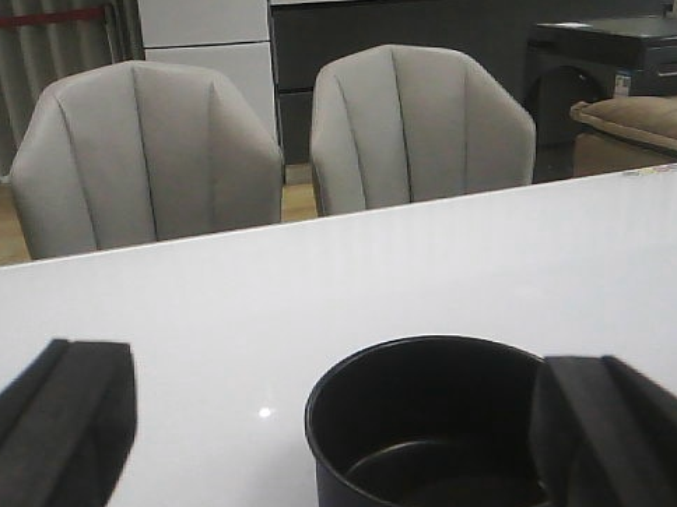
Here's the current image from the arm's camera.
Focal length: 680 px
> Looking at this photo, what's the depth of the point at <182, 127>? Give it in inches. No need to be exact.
roughly 52 inches
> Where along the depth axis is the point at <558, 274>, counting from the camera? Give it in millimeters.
roughly 762 millimeters
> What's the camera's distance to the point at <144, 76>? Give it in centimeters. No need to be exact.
roughly 131 centimeters
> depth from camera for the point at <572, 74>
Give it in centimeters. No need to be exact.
roughly 218 centimeters
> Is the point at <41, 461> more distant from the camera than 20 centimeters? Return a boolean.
false
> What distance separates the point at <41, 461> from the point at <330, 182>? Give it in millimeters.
roughly 1220 millimeters
